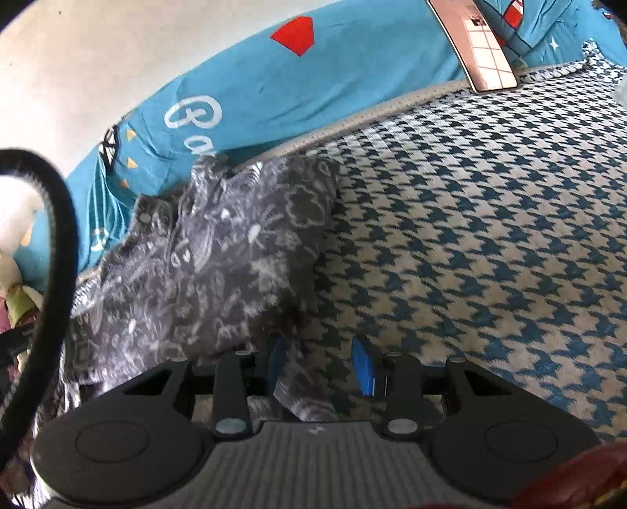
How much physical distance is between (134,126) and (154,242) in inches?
7.26

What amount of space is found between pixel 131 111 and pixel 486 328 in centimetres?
49.7

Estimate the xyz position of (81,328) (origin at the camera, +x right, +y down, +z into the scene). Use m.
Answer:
(-0.289, 0.071, 0.272)

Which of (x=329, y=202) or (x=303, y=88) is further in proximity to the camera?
(x=303, y=88)

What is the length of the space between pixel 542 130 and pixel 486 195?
0.118m

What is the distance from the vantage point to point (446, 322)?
149mm

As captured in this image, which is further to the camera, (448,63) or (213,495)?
(448,63)

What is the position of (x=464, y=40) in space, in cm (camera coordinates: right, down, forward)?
(18.6, -28.7, 24.2)

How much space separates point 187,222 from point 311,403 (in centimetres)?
26.2

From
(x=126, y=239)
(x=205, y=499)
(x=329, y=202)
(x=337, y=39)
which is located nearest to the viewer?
(x=205, y=499)

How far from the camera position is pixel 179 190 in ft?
1.213

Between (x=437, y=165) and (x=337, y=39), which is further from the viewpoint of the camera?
(x=337, y=39)

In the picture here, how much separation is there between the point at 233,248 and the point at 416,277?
0.477 ft

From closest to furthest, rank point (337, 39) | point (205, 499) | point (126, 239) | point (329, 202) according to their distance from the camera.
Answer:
point (205, 499) < point (329, 202) < point (337, 39) < point (126, 239)

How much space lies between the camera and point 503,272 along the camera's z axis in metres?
0.152

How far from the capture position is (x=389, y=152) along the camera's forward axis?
0.257 metres

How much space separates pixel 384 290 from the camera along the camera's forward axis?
18.2 cm

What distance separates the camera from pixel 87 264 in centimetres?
43.7

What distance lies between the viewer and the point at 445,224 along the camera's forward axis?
0.189m

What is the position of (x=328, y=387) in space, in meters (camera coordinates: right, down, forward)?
(0.008, 0.067, 0.161)

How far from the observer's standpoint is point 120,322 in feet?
0.868

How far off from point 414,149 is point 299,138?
150 millimetres

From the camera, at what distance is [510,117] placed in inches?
8.57
